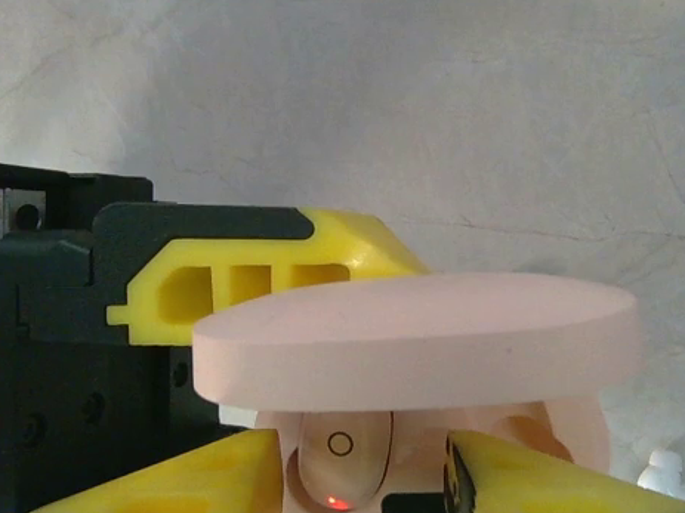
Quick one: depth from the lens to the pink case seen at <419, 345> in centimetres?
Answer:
6.1 cm
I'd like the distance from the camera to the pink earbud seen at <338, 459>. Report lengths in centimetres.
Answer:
9.5 cm
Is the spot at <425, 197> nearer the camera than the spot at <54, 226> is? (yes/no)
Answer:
no
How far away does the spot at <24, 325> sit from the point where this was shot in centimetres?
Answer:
10.9 cm
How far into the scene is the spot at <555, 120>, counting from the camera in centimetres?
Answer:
26.4 cm
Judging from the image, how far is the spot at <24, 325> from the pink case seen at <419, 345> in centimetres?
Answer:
8.3 cm
